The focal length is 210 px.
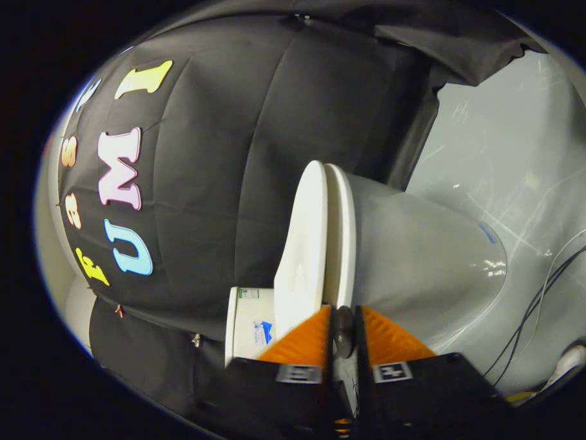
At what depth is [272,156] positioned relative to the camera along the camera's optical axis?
68.6 cm

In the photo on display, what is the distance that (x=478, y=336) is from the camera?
0.258 meters

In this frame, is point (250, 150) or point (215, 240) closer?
point (250, 150)

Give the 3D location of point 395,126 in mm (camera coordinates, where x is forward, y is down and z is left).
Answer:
(647, -410, -357)

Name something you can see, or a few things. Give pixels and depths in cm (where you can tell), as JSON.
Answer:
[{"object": "white fitting", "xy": [572, 358]}, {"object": "seat", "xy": [341, 223]}, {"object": "tank", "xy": [249, 324], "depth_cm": 50.0}, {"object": "grey-white bowl", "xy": [424, 262]}, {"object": "black cloth wall", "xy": [236, 145], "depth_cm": 65.9}, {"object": "grey glossy floor", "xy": [508, 153], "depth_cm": 30.3}]

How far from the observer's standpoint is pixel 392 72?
532 millimetres

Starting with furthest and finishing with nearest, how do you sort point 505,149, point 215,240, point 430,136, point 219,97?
point 215,240 → point 430,136 → point 219,97 → point 505,149

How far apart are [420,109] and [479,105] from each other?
0.256m

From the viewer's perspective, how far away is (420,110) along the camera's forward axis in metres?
0.609

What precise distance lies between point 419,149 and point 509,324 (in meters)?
0.736

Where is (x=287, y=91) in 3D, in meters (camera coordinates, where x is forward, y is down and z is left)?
(0.577, -0.477, 0.047)

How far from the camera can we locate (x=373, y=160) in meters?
0.712

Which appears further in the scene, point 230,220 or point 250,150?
point 230,220

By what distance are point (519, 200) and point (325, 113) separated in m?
0.647

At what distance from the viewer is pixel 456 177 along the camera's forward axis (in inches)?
18.83

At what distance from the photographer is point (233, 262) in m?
0.880

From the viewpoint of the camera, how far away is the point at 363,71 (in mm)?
536

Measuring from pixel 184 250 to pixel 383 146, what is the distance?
94.5 cm
